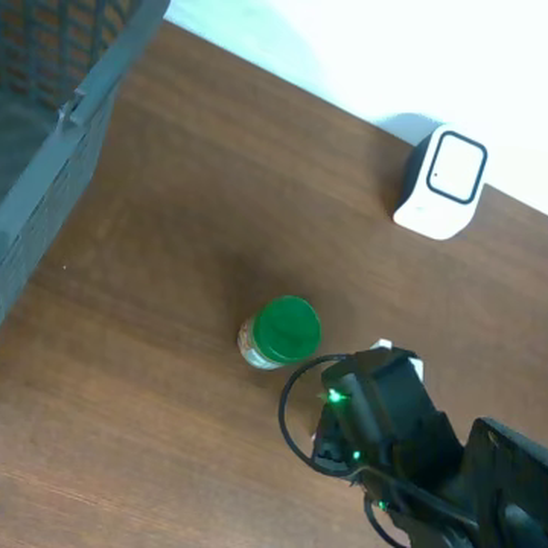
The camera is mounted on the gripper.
[request] The white barcode scanner is bigger or the jar is bigger?
[reply] the white barcode scanner
[request] How broad is the white barcode scanner?
[reply] 4 inches
[request] Find which of the white barcode scanner and the jar lies farther from the camera.
[reply] the white barcode scanner
[request] Does the jar measure less than 5.9 inches from side to side?
[reply] yes
